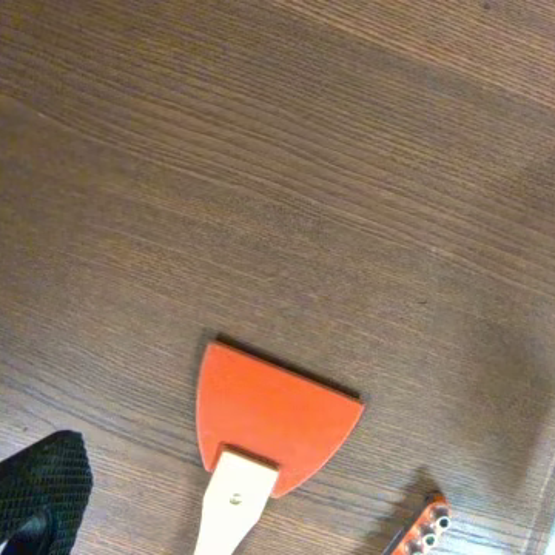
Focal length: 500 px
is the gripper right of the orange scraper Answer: yep
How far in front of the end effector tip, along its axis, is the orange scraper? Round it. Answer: around 15cm
